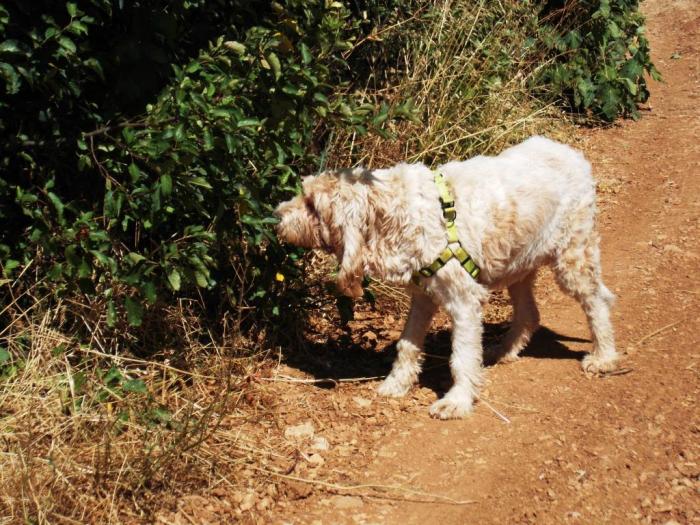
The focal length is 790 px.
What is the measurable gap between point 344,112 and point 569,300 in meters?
3.23

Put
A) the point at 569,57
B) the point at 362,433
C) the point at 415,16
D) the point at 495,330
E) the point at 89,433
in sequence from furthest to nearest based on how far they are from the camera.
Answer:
the point at 569,57
the point at 415,16
the point at 495,330
the point at 362,433
the point at 89,433

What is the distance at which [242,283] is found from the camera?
510 centimetres

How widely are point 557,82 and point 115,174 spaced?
6.68 meters

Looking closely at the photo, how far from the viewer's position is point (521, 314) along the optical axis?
5.82m

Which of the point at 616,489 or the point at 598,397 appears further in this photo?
the point at 598,397

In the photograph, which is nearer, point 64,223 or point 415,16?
point 64,223

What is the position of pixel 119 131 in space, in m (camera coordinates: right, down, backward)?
(-1.31, -0.75, -4.52)

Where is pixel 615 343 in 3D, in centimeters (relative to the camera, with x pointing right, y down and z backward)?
(197, 60, -590)

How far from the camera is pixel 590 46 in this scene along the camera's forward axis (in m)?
10.3

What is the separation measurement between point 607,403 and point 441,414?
107cm

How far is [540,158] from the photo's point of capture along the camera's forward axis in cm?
526

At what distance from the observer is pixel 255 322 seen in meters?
5.54

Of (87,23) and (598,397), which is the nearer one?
(87,23)

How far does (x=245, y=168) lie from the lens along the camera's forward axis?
498 centimetres

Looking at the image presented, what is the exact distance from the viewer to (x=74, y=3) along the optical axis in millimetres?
4098

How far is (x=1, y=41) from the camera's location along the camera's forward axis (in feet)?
13.2

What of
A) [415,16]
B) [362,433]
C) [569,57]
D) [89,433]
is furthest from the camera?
[569,57]

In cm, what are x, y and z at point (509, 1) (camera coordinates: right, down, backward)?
(177, -289, -878)

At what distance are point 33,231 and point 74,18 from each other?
1.16 meters

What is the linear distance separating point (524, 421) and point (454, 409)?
44cm

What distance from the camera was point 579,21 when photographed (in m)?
10.3

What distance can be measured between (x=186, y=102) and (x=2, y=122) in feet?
3.33
